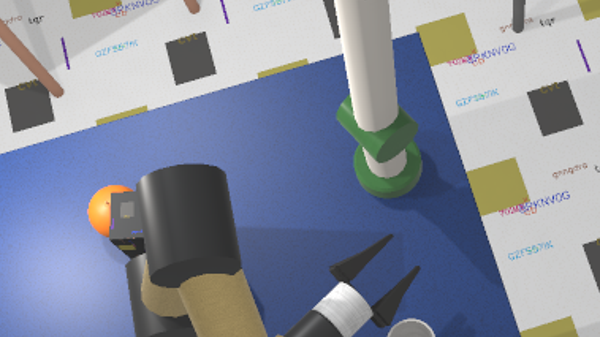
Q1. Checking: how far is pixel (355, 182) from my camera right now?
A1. Roughly 5.2 feet.

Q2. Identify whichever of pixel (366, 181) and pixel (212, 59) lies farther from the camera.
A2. Pixel (212, 59).

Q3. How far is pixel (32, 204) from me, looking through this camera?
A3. Roughly 5.4 feet.

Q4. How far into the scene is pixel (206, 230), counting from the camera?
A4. Roughly 3.8 feet.

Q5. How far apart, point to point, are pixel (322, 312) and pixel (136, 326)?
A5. Roughly 0.8 feet.

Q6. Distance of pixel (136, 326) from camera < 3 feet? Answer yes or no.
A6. No.

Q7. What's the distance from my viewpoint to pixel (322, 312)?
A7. Roughly 4.5 feet.

